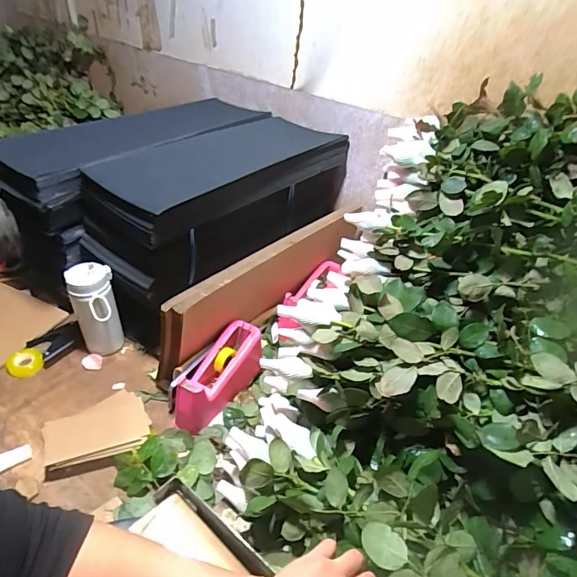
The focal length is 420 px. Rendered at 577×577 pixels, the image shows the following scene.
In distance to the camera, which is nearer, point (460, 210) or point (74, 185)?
point (460, 210)

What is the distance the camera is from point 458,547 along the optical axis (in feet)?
1.543

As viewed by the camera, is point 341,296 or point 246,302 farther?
point 246,302

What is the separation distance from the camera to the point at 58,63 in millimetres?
1671

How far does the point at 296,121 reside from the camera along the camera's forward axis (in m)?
1.106

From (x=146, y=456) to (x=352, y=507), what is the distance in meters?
0.338

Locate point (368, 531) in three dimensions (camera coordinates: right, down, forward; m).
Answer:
(0.090, 0.273, 0.478)

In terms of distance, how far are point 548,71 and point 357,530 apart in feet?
2.562

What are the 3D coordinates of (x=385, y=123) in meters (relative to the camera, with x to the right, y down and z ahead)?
(0.216, -0.368, 0.945)

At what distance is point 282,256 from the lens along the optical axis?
81.6 cm

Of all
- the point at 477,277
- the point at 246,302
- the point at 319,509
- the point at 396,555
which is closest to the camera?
the point at 396,555

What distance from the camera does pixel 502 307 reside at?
25.79 inches

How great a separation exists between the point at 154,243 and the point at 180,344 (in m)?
0.174

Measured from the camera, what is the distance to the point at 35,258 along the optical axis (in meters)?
1.046

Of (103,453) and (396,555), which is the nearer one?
(396,555)

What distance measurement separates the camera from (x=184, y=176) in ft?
2.660

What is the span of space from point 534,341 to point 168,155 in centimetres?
68.7

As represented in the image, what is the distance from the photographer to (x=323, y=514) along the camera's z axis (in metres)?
0.516

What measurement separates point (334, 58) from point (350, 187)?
0.343 m

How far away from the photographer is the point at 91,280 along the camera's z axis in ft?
2.550

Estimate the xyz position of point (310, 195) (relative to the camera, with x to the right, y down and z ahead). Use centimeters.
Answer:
(5.0, -21.0, 95.3)

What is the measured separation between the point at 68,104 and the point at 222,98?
643mm

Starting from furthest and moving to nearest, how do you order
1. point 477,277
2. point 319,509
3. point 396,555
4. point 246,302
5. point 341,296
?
1. point 246,302
2. point 341,296
3. point 477,277
4. point 319,509
5. point 396,555
